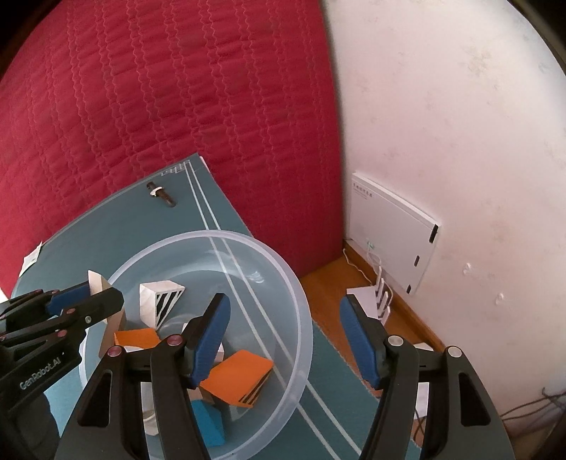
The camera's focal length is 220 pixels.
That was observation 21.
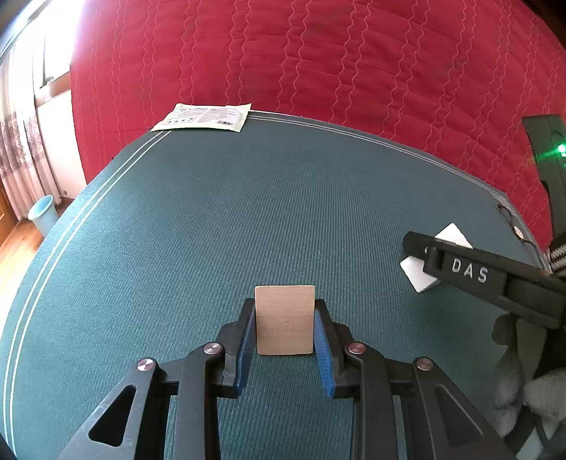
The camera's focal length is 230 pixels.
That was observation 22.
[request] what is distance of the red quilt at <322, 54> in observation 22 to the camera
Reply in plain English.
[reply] 30.0 centimetres, roughly.
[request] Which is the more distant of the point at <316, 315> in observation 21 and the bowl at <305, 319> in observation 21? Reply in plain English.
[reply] Probably the point at <316, 315> in observation 21.
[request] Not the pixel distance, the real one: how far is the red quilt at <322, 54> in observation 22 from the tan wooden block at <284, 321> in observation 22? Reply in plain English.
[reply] I'd say 40.1 centimetres.
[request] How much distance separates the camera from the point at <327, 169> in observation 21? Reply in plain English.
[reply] 79.1 centimetres from the camera.
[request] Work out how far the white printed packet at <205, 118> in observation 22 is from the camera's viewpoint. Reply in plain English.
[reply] It's roughly 30.8 centimetres from the lens.
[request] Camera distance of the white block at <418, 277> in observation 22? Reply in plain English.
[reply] Estimated at 15.2 centimetres.
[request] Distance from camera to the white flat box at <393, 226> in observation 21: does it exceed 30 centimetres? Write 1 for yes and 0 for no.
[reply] 1
